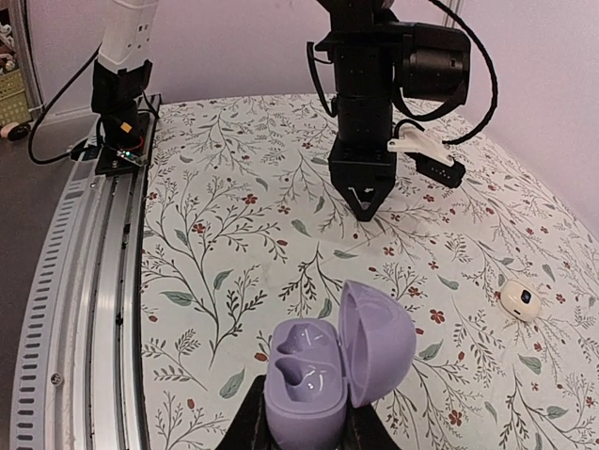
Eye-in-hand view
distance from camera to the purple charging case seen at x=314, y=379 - 0.073 metres
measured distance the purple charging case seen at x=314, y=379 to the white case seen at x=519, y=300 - 0.314 metres
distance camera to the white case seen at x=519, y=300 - 0.281 metres
